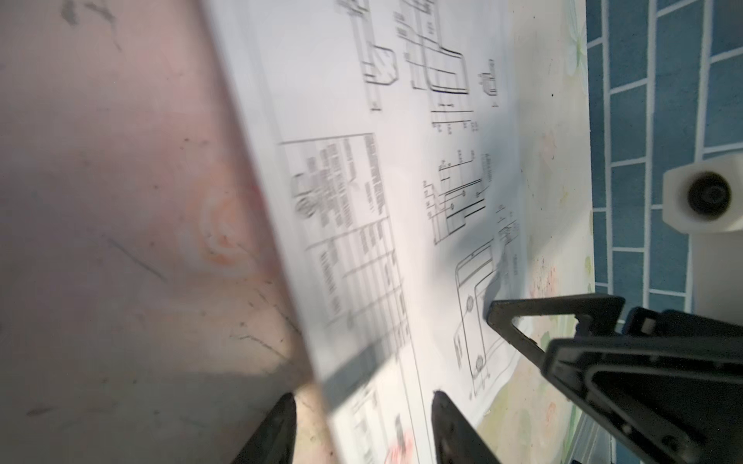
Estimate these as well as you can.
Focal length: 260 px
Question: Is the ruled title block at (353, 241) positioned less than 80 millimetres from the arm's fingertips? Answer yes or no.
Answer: Yes.

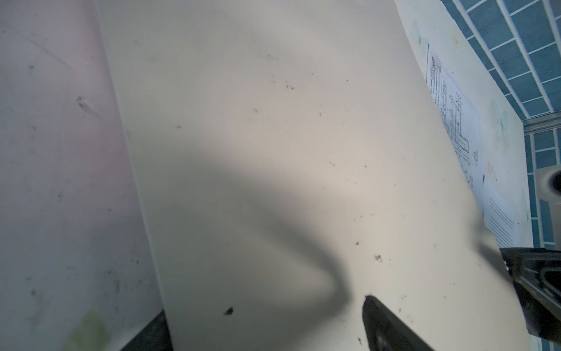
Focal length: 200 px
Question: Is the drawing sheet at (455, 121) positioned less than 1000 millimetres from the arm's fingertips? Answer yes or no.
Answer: Yes.

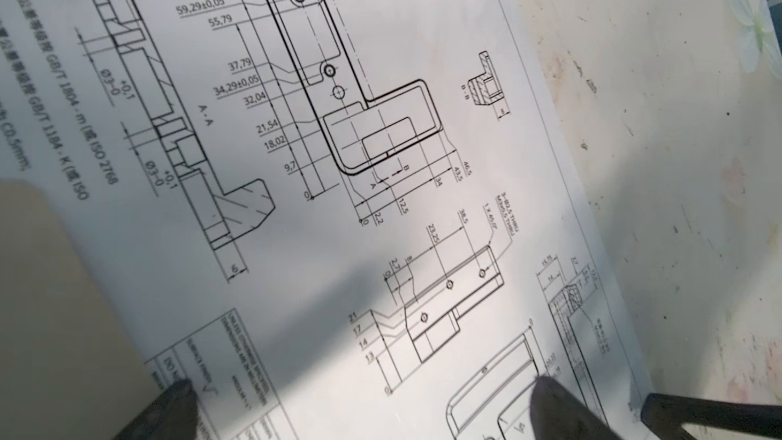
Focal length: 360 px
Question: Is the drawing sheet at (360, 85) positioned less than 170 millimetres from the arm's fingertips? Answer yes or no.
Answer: Yes.

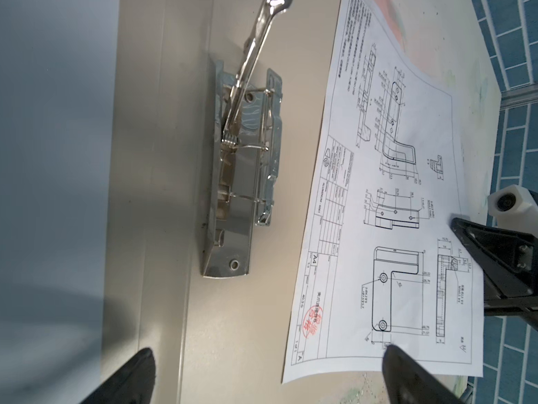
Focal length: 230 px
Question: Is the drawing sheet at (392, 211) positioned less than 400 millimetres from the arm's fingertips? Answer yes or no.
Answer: Yes.

